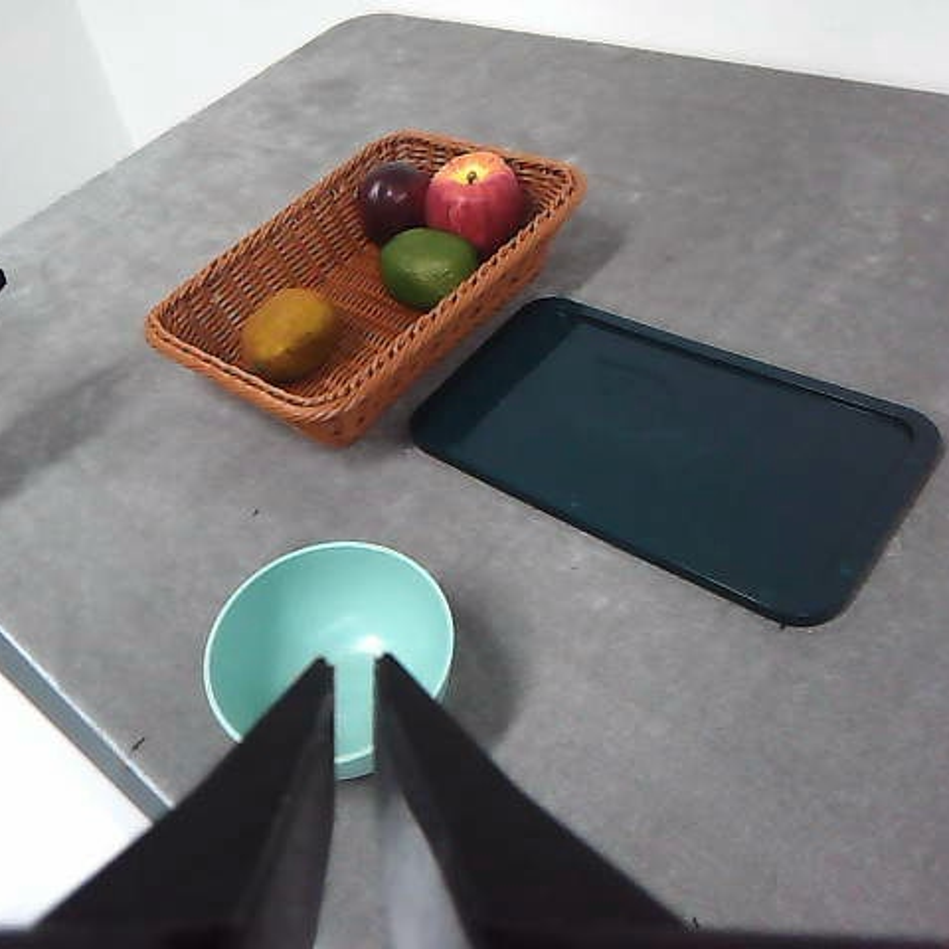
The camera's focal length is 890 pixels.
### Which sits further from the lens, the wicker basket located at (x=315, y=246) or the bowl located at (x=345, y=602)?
the wicker basket

